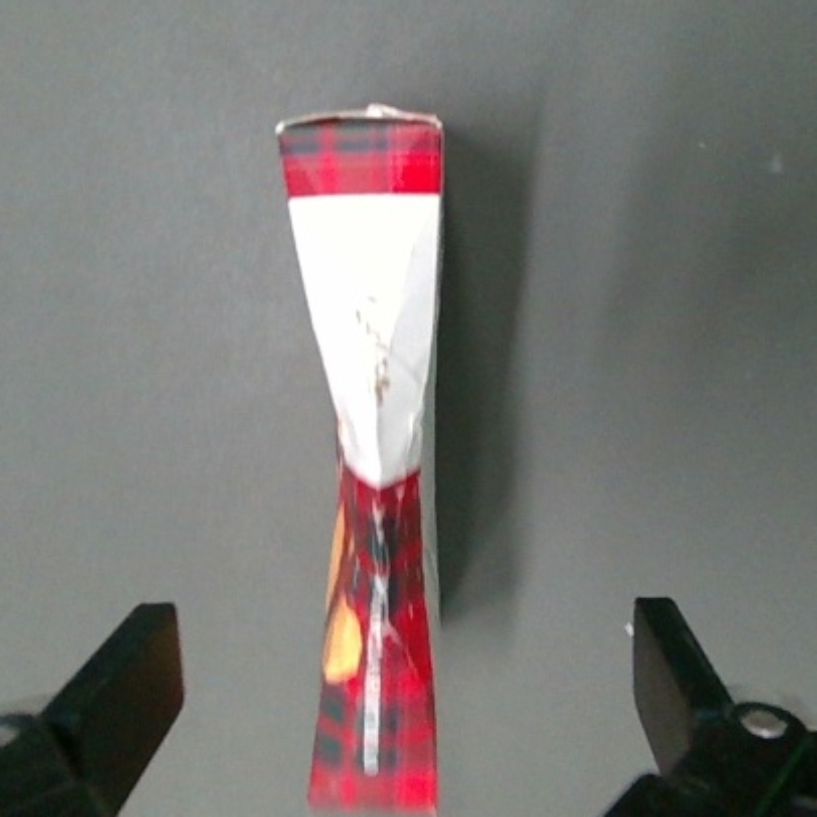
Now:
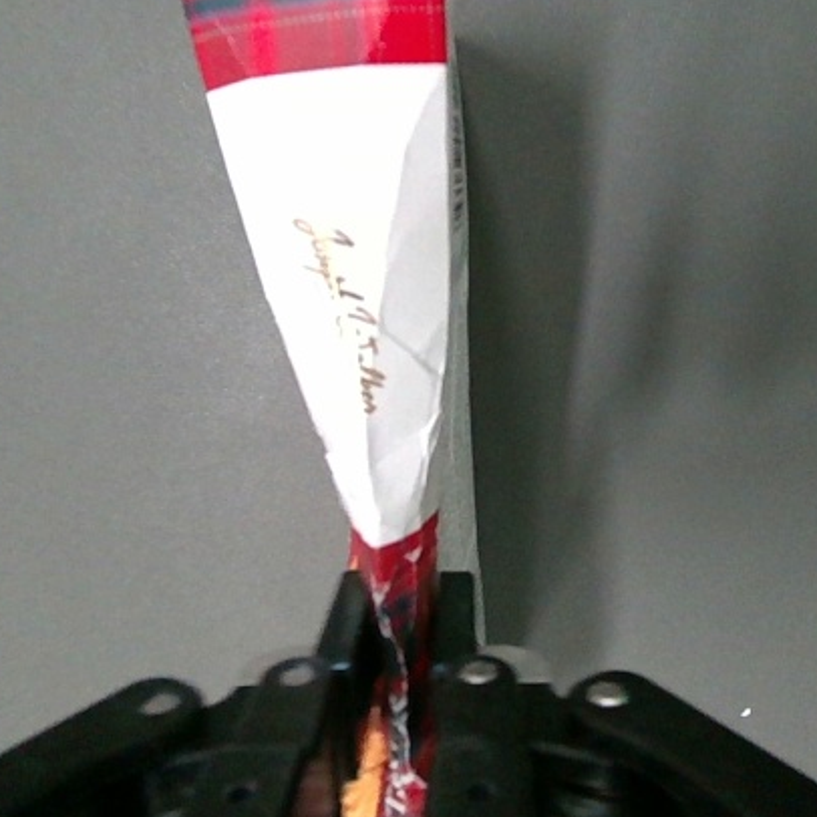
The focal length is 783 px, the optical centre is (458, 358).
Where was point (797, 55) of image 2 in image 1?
[682, 152]
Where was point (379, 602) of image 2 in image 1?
[377, 521]
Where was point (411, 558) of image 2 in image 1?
[400, 494]
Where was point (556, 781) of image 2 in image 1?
on the gripper
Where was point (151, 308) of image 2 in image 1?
[196, 307]
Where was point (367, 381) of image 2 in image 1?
[379, 385]
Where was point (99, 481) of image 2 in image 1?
[146, 436]
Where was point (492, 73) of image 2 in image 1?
[465, 151]
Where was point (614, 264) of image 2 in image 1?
[545, 292]
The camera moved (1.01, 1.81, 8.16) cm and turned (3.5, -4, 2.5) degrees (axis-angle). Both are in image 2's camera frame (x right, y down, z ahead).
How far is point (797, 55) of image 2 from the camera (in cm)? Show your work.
In image 1: (682, 152)
Lens distortion: small
Without the rotation = (682, 152) rotated by (-3.5, 4, -2.5) degrees = (730, 188)
Disparity in y = 188 - 55 = 133 px
Pixels from centre = 188 - 358 = -170 px
Depth = (focal length * move down - pixels from centre * move ahead) / disparity = (783 * 1.81 - (-170) * 8.16) / 133 = (1417.23 - (-1387.2)) / 133 = 2804.43 / 133 = 21.1 cm
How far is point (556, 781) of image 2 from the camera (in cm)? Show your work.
In image 1: it moves with the camera, so can't triangulate
Estimated depth: about 10.6 cm
